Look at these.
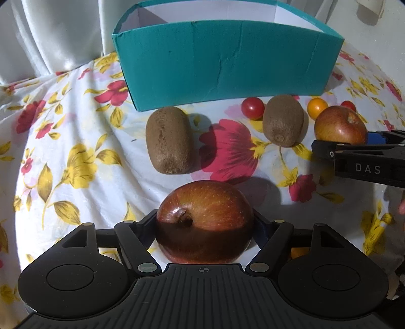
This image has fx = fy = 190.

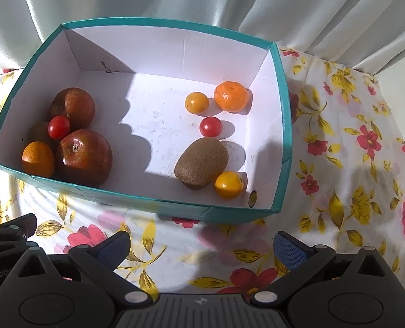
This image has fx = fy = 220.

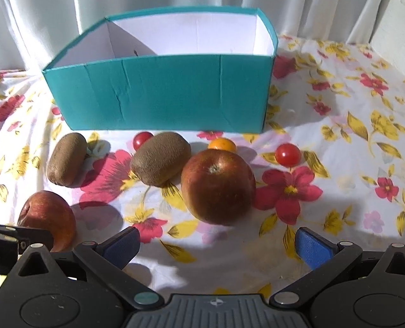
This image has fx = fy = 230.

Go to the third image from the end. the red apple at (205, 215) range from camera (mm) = 108
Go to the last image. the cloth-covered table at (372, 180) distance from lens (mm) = 243
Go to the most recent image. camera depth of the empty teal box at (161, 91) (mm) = 253
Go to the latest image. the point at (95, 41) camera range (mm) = 358
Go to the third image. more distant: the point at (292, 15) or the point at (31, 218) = point at (292, 15)
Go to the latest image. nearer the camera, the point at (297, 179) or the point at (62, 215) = point at (62, 215)
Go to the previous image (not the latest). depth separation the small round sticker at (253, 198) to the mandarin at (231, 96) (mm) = 54
